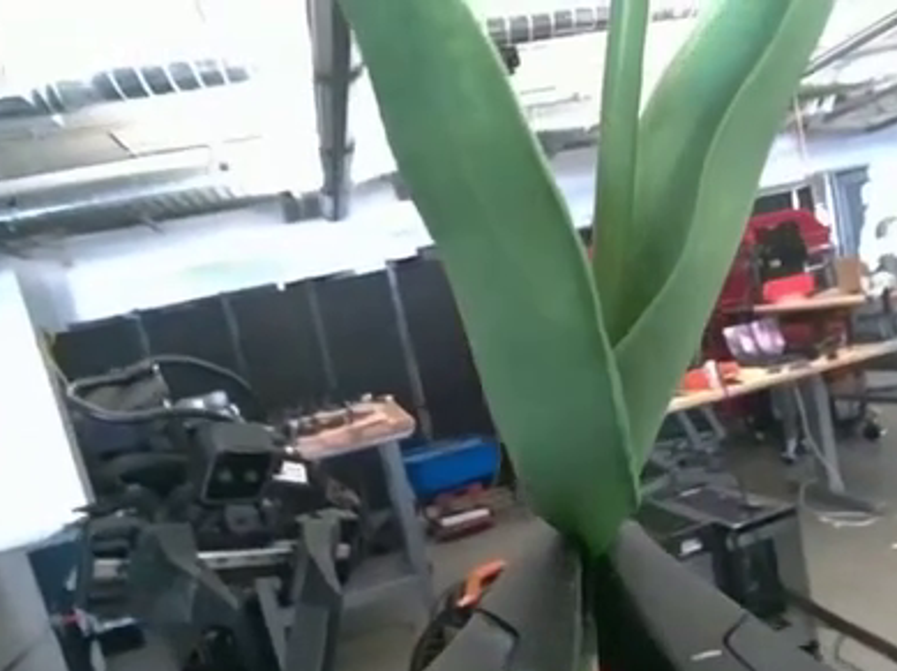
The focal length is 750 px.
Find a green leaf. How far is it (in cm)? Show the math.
Pixel: (476, 171)
Opposite edges: (453, 283), (575, 236)
Span in pixels = √((575 - 453)² + (283 - 236)²) = 131 px
Actual span ≈ 1.6 cm
Depth = focal length · actual span / span in pixels = 750 · 1.6 / 131 = 9.2 cm
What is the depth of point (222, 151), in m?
4.42
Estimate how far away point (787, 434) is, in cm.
413.9
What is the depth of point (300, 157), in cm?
463.6
